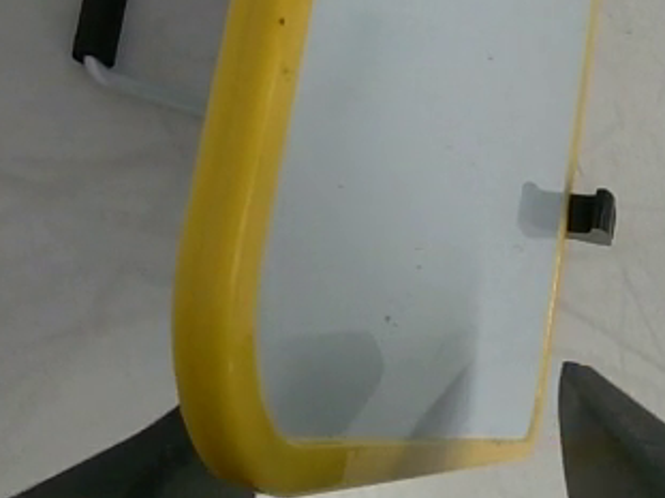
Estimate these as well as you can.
(1) Roughly how much farther back than pixel (232, 281) is pixel (60, 5), in cm? Number only.
Solution: 14.5
(2) Depth estimate for pixel (116, 462), please. [cm] Number only.
Solution: 10.1
(3) Which lies at the greater depth: pixel (127, 92) or pixel (601, 479)?
Solution: pixel (127, 92)
(4) Let me know whether pixel (37, 338) is farther from the camera than 42 cm.
Solution: No
(5) What's the range from the camera to pixel (146, 78), in cm? Number only.
Solution: 22.6
